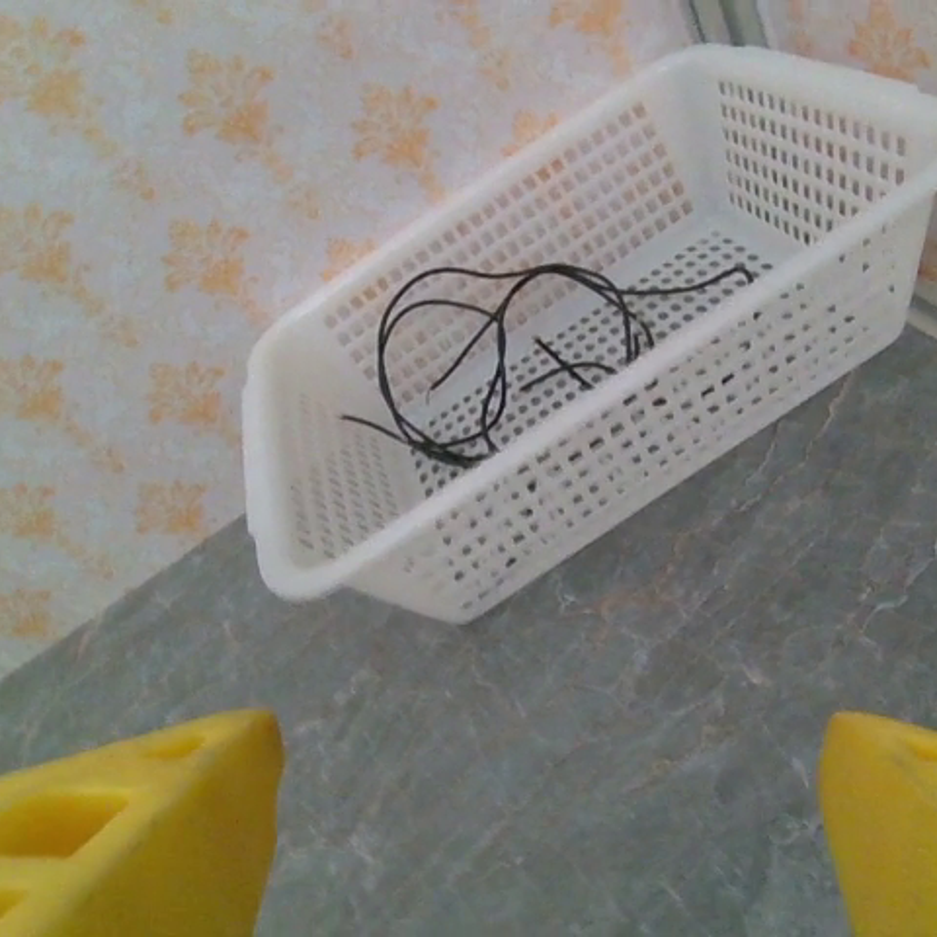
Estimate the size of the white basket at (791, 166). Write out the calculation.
Physical size ≈ 34.2 cm
Opposite edges: (257, 544), (931, 98)
Apparent size = √((931 − 257)² + (544 − 98)²) = 808 px
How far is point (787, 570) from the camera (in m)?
0.327
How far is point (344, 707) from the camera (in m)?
0.394
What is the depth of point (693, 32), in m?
0.477
